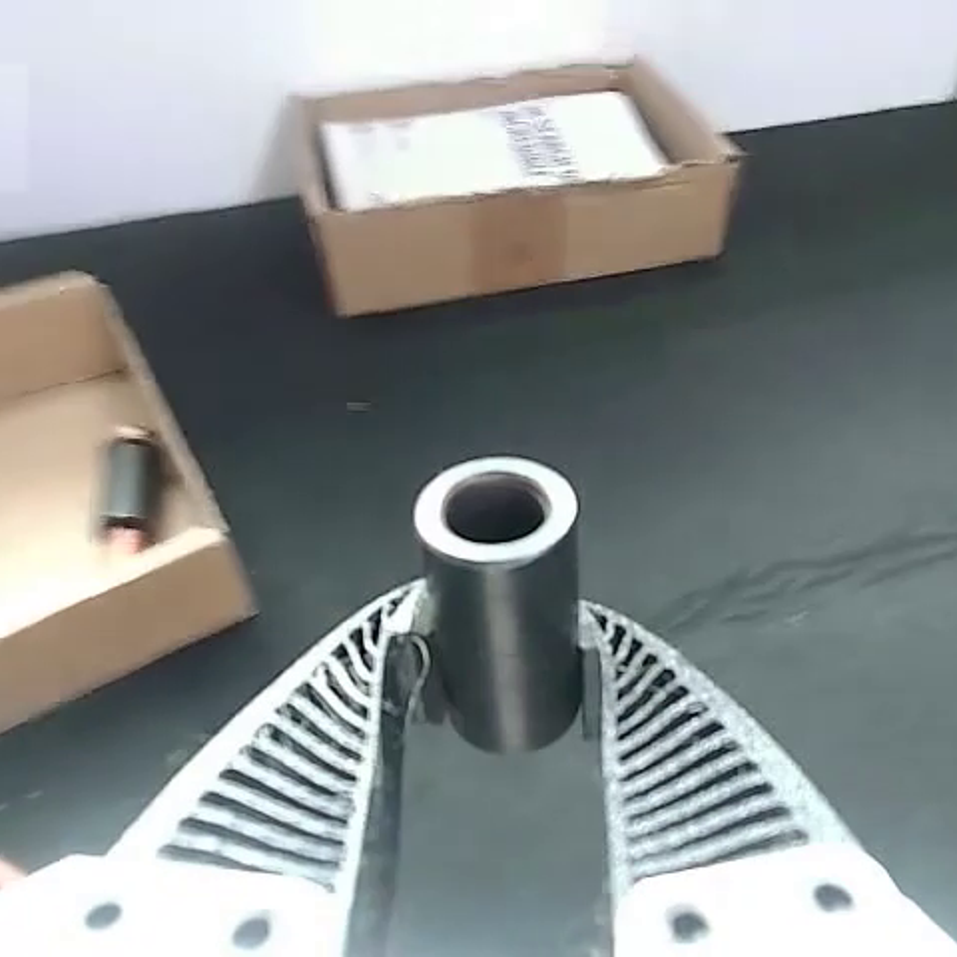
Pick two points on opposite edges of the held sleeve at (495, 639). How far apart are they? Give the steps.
True size ≈ 4.1 cm
Edge pixels: (489, 458), (500, 753)
Size in pixels = √((500 - 489)² + (753 - 458)²) = 295 px
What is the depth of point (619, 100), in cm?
45.3
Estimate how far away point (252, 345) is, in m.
0.399
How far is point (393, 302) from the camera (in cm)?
41.3
